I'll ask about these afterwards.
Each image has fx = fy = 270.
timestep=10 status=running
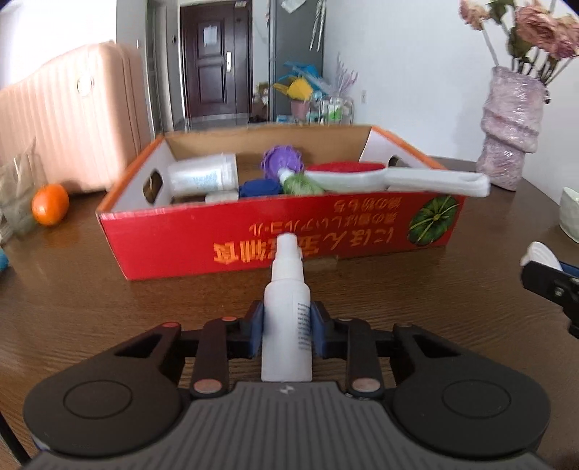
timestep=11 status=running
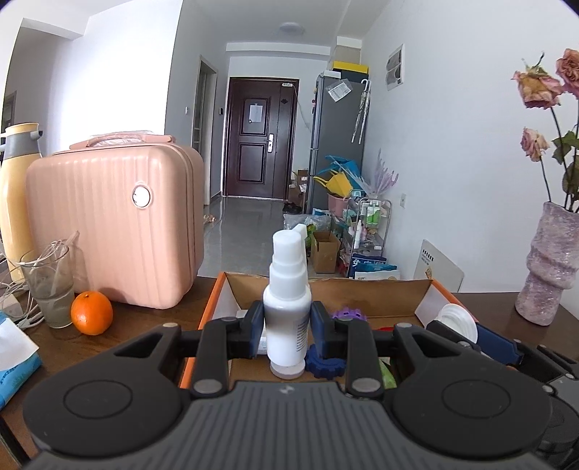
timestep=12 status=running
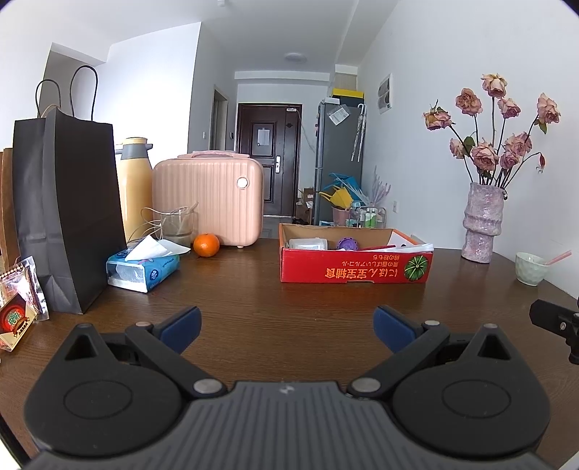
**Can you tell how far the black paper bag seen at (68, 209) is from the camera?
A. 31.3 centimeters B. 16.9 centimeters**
A.

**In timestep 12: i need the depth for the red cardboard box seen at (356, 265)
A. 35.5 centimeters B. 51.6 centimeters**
B.

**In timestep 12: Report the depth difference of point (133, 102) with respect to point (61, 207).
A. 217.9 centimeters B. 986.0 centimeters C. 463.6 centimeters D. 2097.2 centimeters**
A.

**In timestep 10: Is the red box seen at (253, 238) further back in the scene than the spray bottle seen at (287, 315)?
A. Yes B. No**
A.

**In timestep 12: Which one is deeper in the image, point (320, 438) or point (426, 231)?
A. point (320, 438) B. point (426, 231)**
B.

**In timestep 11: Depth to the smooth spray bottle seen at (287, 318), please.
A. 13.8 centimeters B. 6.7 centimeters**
A.

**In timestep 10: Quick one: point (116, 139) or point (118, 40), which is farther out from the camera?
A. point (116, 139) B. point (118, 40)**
B.

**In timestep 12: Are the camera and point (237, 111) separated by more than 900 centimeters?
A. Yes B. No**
B.

